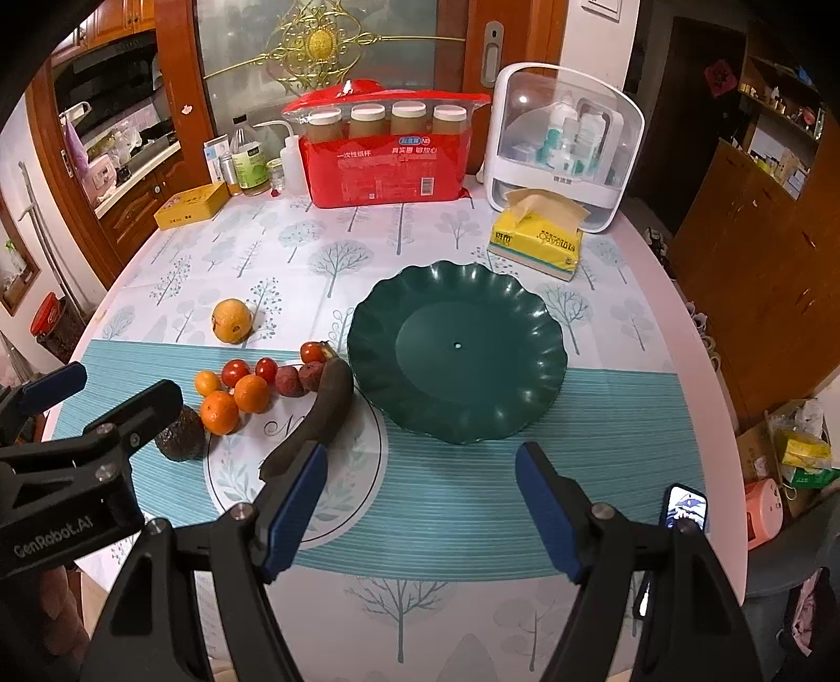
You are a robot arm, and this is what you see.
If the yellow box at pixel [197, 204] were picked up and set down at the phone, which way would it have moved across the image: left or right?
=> Right
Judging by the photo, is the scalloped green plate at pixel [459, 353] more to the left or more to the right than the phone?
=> Left
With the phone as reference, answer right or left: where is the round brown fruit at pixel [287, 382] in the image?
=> Left
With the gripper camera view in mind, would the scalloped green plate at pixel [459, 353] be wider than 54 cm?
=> Nope
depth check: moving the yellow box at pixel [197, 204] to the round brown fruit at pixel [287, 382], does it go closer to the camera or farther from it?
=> Closer
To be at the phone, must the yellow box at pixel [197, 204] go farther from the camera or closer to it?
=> Closer
